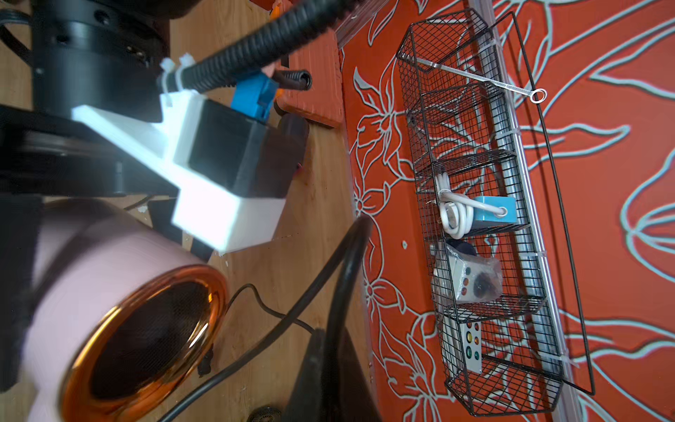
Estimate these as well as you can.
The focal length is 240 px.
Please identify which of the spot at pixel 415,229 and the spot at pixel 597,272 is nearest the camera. the spot at pixel 597,272
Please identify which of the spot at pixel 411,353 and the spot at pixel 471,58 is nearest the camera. the spot at pixel 471,58
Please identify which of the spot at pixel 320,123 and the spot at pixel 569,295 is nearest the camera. the spot at pixel 569,295
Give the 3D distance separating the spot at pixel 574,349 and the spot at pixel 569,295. 82 mm
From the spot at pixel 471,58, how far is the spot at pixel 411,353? 640 mm
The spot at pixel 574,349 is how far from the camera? 392 mm
